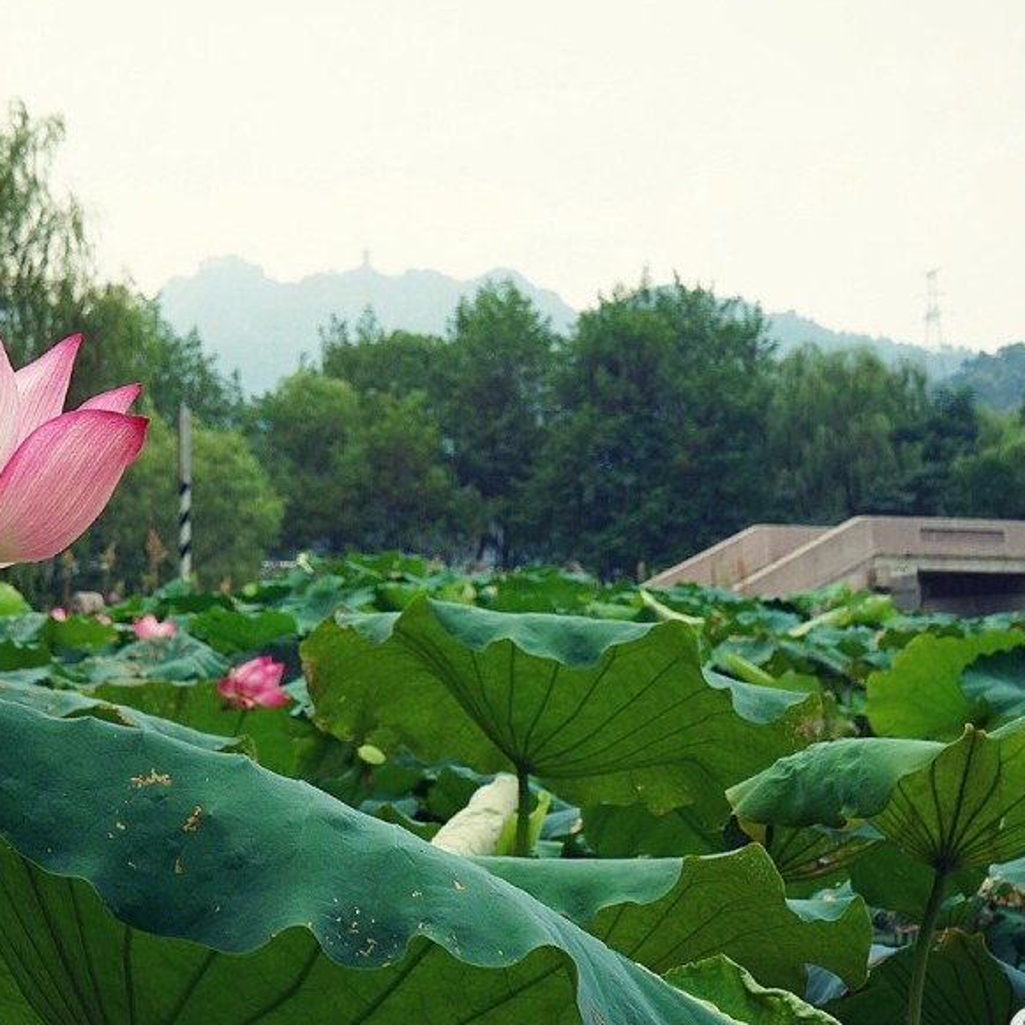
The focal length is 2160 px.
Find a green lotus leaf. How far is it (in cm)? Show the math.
Location: (549, 699)
Opposite edges: (300, 658), (807, 740)
Span in the image = sqrt((807 - 300)**2 + (740 - 658)**2) = 514 px
Actual span ~ 42.0 cm
Distance from the camera = focal length * actual span / span in the image = 2160 * 42.0 / 514 = 176.5 cm
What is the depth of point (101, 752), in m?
1.470
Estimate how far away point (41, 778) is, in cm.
146.1
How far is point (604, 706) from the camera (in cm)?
175.8
